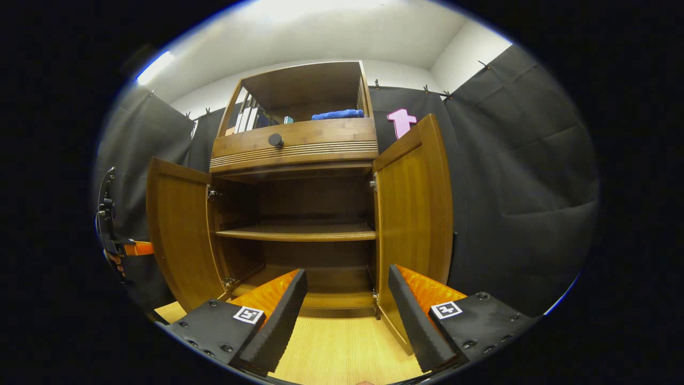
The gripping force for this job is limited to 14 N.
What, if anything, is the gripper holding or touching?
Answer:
The gripper is not holding anything.
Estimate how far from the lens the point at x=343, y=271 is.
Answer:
From the lens, the point at x=343, y=271 is about 0.801 m away.
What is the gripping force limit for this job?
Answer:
14 N
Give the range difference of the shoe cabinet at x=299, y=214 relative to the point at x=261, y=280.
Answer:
Relative to the camera, the shoe cabinet at x=299, y=214 is deeper than the point at x=261, y=280 by 0.218 m.
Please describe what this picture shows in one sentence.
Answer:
A fisheye view from a gripper shows a wooden cabinet with its two lower doors open, standing in front of dark curtains.
